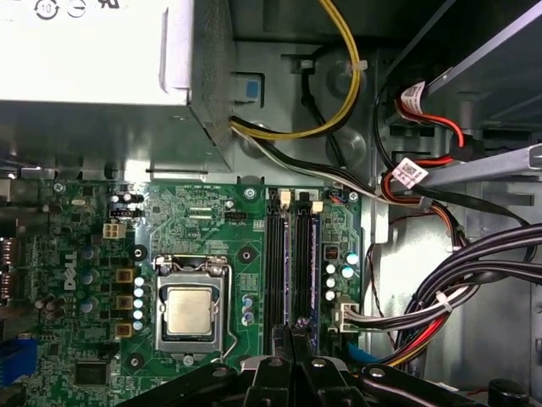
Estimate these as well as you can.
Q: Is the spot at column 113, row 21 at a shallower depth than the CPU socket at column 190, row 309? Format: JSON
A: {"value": true}
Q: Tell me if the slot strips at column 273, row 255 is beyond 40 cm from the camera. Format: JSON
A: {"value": false}
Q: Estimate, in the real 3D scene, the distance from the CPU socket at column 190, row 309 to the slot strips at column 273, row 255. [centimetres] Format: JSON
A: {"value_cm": 6.7}
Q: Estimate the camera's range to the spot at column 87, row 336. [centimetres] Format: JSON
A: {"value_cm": 22.9}
